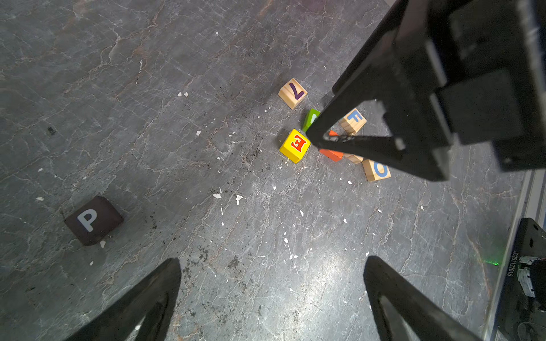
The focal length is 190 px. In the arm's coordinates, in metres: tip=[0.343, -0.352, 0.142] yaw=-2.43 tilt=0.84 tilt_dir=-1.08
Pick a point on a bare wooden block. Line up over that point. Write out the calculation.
Bare wooden block: pixel (351, 122)
Going straight down, the gripper lands at: (244, 251)
Gap right in the image ≈ 0.147 m
Gap up in the image ≈ 0.164 m
Image right, in the arm's axes = (cos(yaw), sin(yaw)) = (cos(-2.43), sin(-2.43)) = (-0.757, -0.653)
Image up, in the arm's axes = (-sin(yaw), cos(yaw)) = (0.653, -0.757)
Move = gap right · image right + gap up · image up = 0.147 · (-0.757, -0.653) + 0.164 · (0.653, -0.757) = (-0.004, -0.220) m
Goal = tip + move = (0.343, -0.352) + (-0.004, -0.220) = (0.339, -0.572) m
Distance to move = √((-0.004)² + (-0.220)²) = 0.220 m
Lined up before the move (within 0.02 m)? 0.220 ≥ 0.02, so no
